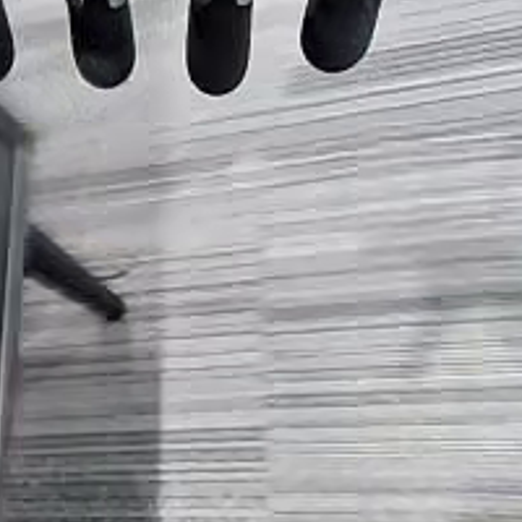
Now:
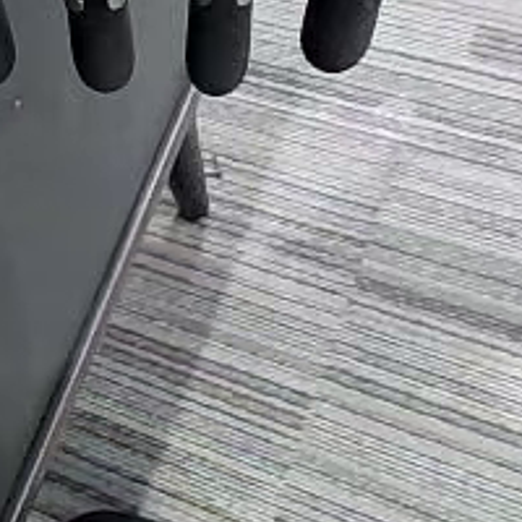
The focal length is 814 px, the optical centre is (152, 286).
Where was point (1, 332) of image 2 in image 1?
out of view
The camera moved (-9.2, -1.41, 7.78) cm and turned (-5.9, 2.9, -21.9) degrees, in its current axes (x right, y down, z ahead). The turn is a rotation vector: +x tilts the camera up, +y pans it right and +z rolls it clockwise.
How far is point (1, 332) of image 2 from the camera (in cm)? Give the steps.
Same point in image 1: out of view, so can't triangulate
Estimated depth ≈ 27.8 cm
